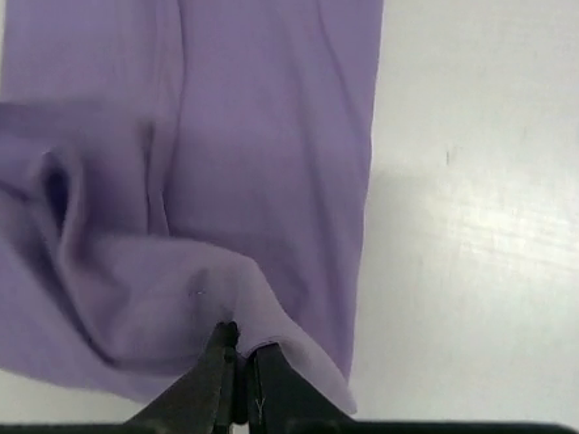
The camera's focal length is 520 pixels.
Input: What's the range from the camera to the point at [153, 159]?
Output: Around 0.262 meters.
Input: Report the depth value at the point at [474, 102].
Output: Around 0.252 meters.
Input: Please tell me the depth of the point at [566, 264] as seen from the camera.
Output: Around 0.245 meters.
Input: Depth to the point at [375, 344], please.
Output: Around 0.258 meters.
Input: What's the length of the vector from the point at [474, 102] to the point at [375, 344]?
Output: Around 0.124 meters.
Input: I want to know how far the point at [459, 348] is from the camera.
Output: Around 0.252 meters.
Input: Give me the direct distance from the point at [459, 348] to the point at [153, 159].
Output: Around 0.178 meters.
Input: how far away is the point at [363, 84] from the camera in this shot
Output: Around 0.257 meters.
